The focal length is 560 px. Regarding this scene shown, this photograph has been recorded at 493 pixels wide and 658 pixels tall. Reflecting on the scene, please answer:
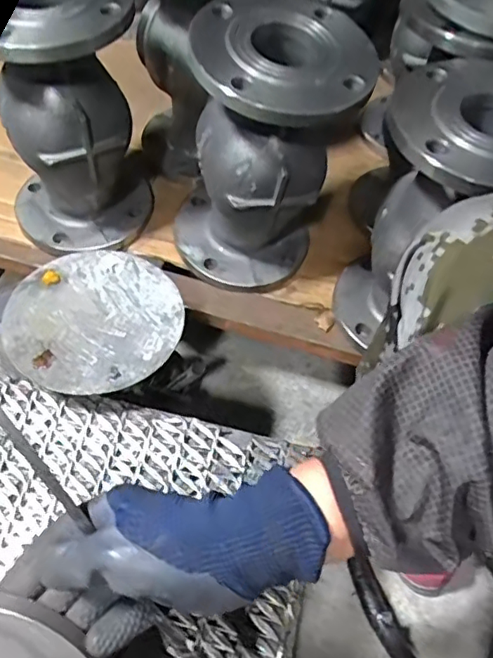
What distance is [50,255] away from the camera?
2.277 ft

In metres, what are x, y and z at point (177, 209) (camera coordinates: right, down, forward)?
(-0.091, -0.157, 0.741)

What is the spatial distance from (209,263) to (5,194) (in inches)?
11.26

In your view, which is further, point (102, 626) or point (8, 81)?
point (8, 81)

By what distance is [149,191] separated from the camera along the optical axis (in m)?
0.77

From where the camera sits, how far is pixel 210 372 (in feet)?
2.60

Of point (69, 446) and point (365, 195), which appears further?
point (365, 195)

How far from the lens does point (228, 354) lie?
80.7cm

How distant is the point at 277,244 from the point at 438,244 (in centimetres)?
40.1

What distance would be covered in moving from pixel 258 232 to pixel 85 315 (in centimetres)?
21.4

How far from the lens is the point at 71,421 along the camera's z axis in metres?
0.52

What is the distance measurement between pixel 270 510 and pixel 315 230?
54.7cm

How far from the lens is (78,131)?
1.861 feet

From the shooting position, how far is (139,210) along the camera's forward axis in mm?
738

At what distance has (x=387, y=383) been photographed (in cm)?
28.0

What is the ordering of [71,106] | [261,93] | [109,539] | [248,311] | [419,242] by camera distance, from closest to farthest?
[109,539], [419,242], [261,93], [71,106], [248,311]

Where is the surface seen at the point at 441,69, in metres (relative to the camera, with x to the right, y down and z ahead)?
(0.166, -0.221, 0.483)

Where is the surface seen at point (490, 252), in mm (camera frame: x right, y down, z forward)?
(142, -44, 329)

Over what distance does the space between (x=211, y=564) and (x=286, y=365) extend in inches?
22.34

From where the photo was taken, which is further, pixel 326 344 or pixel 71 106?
pixel 326 344

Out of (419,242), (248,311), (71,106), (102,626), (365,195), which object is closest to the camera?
(102,626)

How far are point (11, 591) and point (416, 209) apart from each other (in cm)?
44.7

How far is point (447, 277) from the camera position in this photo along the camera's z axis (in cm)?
33.5
